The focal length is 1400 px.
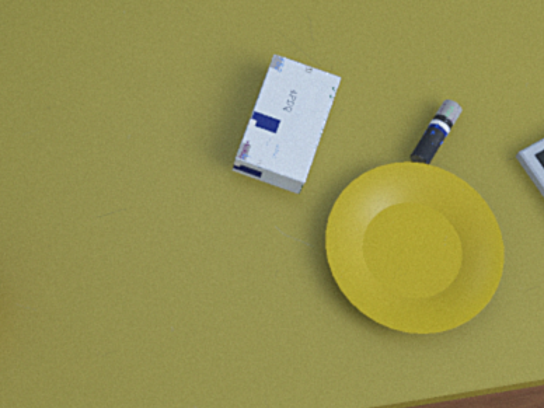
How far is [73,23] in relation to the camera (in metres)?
1.265

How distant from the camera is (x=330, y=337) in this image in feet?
3.910

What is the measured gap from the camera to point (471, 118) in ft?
4.213

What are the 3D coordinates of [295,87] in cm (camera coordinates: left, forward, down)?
(-2.0, 123.9, -10.3)

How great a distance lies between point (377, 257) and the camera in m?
1.219

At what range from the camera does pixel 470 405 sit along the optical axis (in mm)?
1922

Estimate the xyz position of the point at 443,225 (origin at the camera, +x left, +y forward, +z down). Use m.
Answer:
(-0.150, 1.238, 0.018)

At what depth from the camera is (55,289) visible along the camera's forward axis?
1.174 meters

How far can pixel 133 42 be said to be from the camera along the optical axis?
1.266 meters

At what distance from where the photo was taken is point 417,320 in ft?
3.918

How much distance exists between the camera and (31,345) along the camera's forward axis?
115.4 cm
